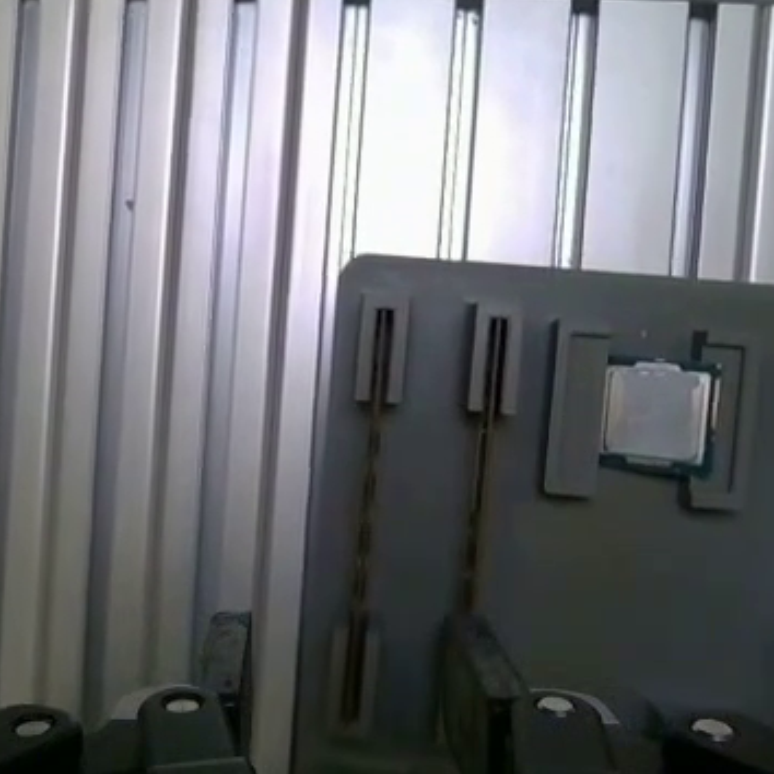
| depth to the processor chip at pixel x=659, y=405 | 28 cm. |
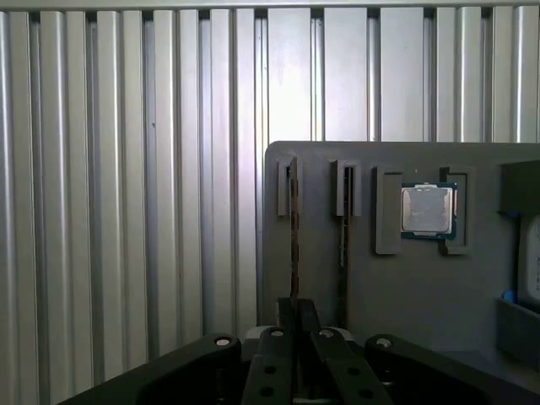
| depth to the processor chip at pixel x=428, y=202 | 22 cm. |
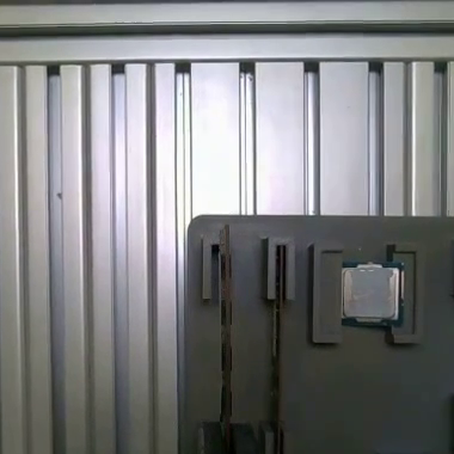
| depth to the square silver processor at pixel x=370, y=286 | 27 cm. |
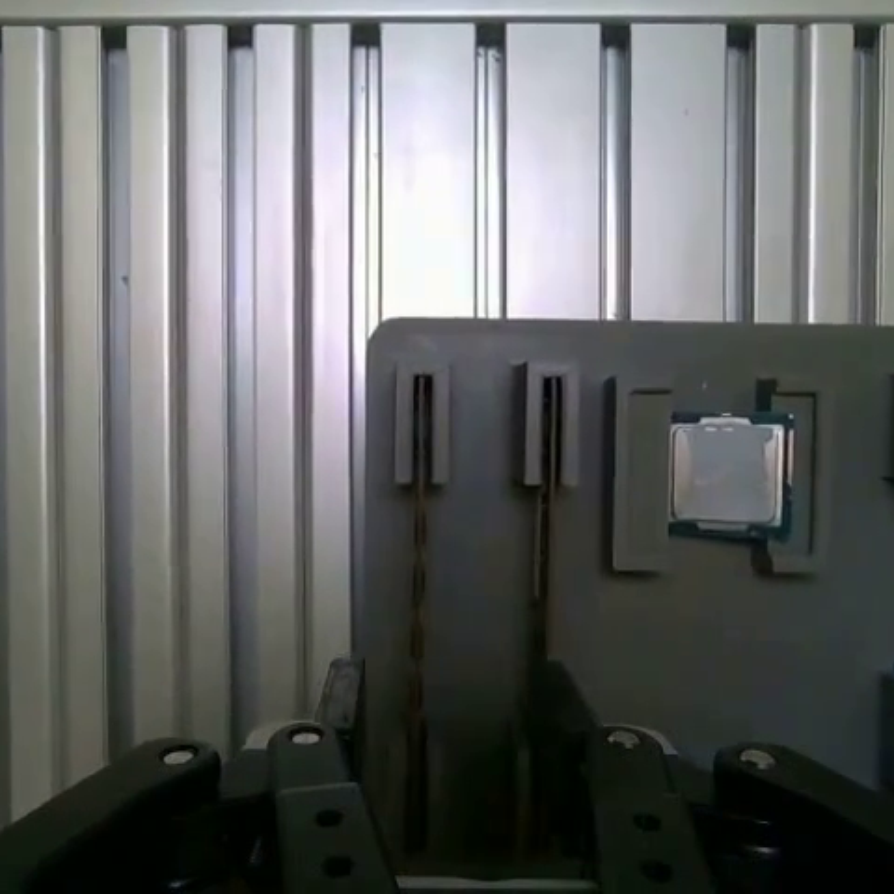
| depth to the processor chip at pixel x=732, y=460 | 21 cm. |
